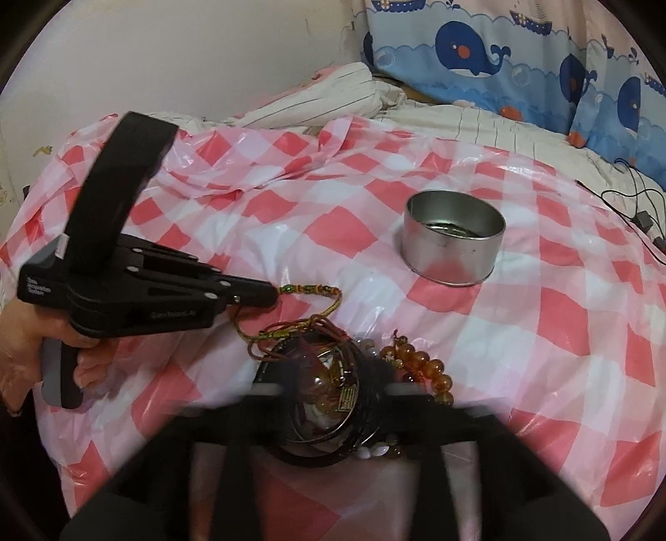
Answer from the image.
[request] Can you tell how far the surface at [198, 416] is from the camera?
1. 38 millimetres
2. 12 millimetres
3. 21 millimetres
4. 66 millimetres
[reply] 4
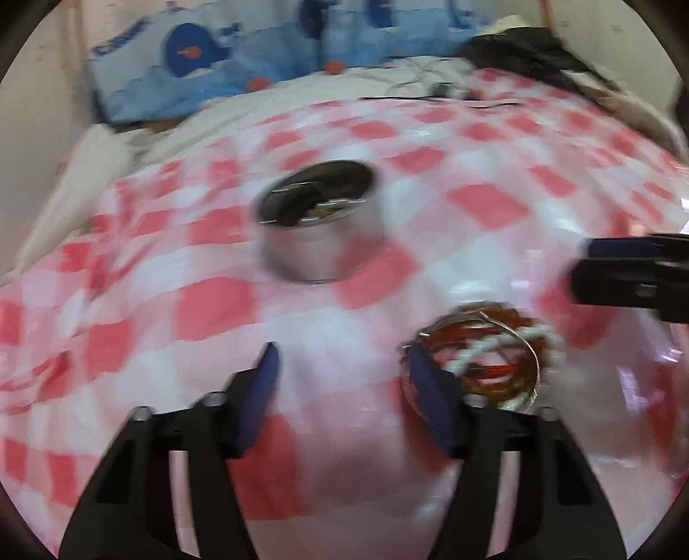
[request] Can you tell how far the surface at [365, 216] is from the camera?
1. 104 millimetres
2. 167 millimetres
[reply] 2
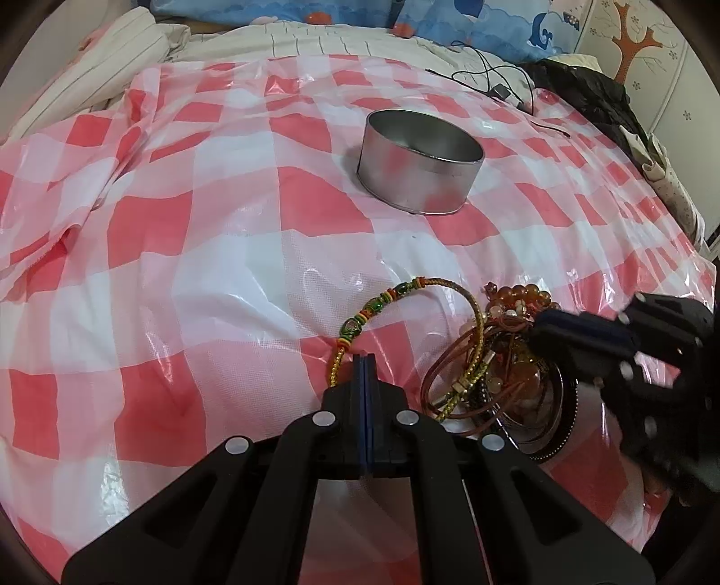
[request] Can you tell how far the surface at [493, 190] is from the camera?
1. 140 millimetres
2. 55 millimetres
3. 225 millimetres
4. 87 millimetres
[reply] 3
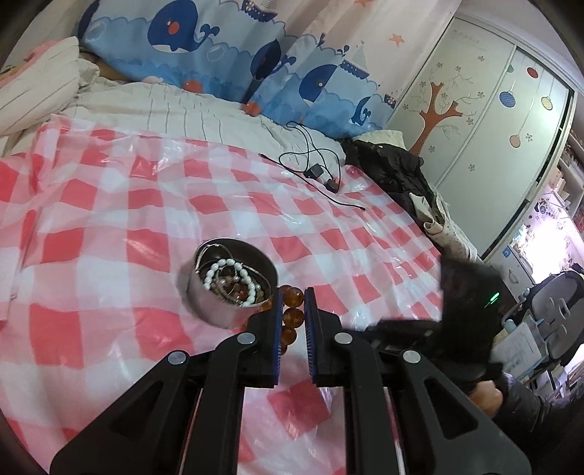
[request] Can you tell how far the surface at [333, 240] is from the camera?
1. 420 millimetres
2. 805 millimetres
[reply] 1
